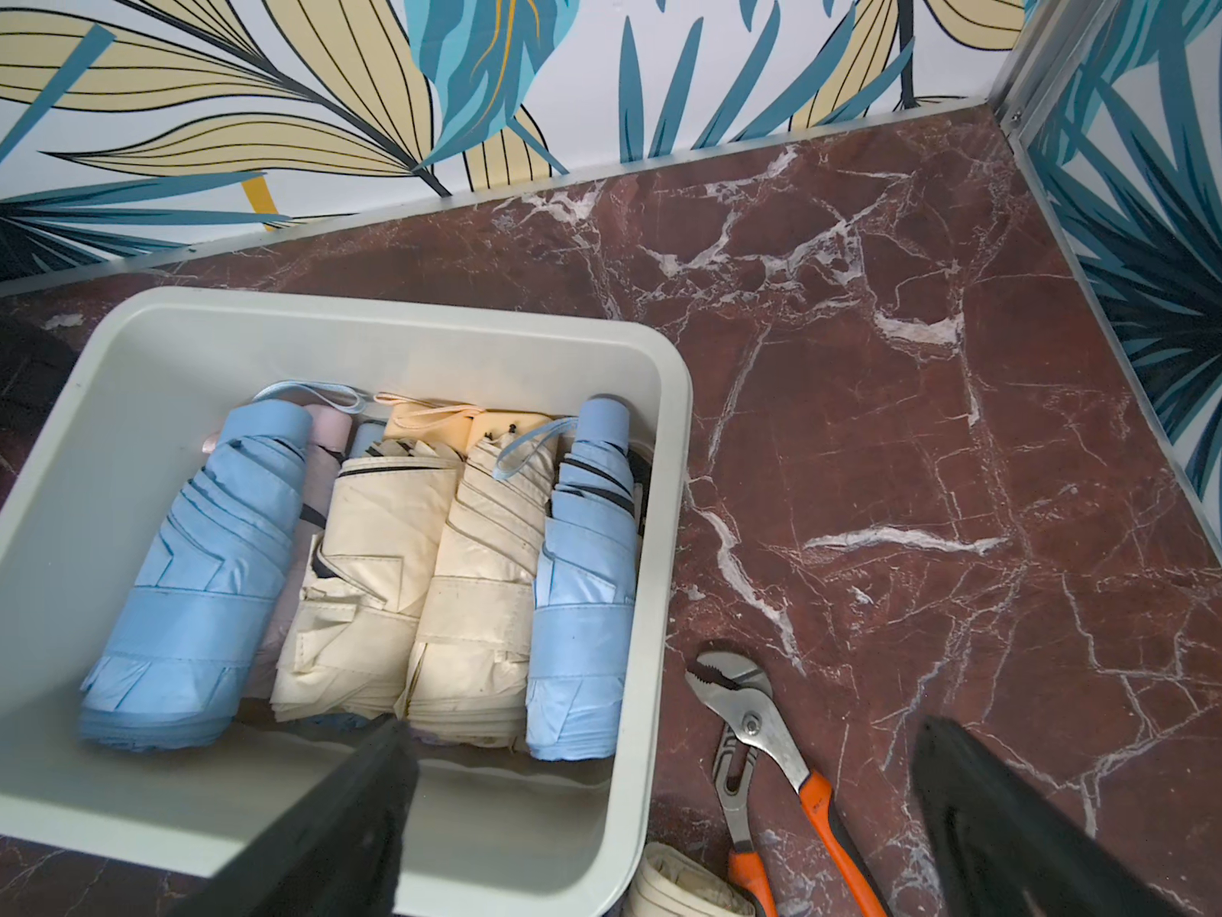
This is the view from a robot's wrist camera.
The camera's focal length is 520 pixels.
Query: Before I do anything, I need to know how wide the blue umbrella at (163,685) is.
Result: Width-wise, the blue umbrella at (163,685) comes in at 6.6 cm.
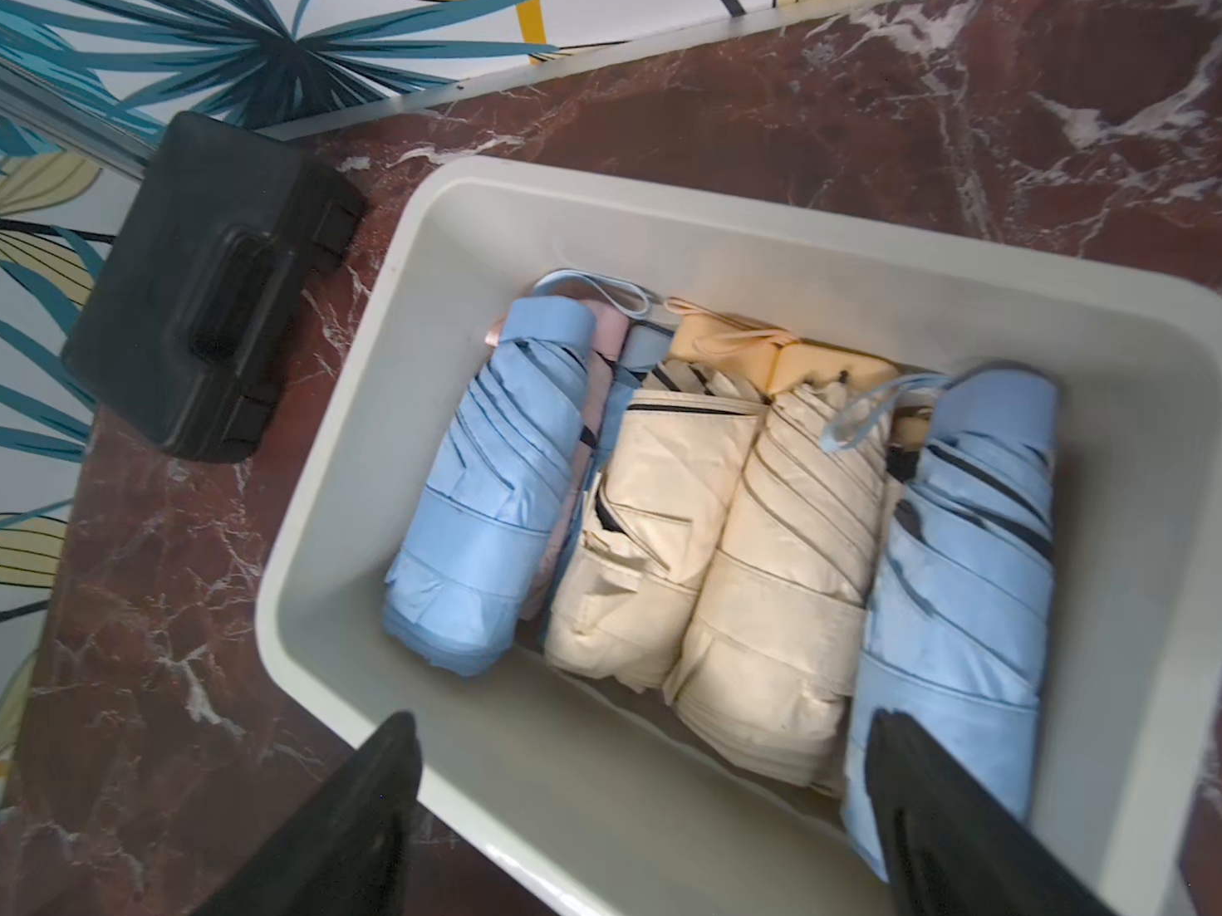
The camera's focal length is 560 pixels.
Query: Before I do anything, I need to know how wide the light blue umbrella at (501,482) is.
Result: Width-wise, the light blue umbrella at (501,482) comes in at 6.5 cm.
